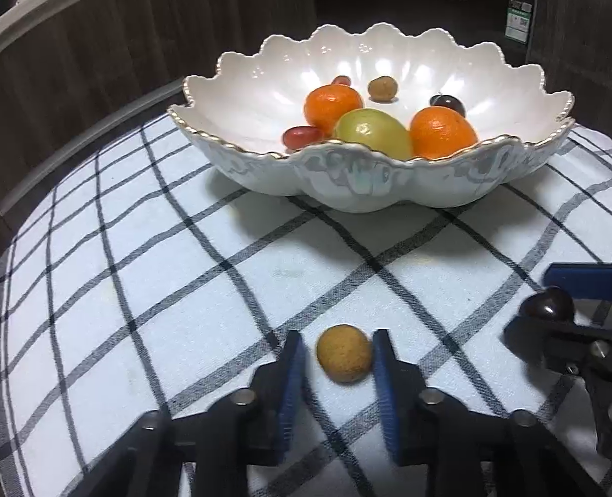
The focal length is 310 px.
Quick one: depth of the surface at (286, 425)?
About 7.3 cm.

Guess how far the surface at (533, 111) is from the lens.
About 17.0 cm.

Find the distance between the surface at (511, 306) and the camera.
About 12.3 cm.

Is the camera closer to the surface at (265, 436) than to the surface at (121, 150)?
Yes.

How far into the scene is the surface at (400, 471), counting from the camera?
About 8.8 cm.

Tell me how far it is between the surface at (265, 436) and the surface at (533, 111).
About 25.8 cm.

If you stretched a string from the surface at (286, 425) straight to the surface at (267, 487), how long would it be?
About 4.7 cm.

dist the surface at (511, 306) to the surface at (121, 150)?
About 37.4 cm.

